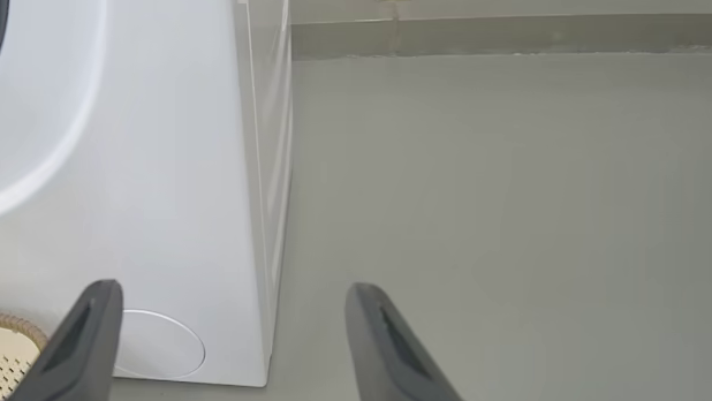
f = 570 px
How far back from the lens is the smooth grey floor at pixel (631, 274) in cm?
67.7

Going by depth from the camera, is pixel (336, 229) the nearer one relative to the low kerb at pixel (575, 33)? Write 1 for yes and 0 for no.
1

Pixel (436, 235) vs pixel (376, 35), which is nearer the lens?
pixel (436, 235)

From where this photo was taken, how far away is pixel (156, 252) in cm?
39.6

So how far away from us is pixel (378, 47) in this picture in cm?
108.3

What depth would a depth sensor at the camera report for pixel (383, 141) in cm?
87.5

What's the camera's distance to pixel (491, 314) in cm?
61.9

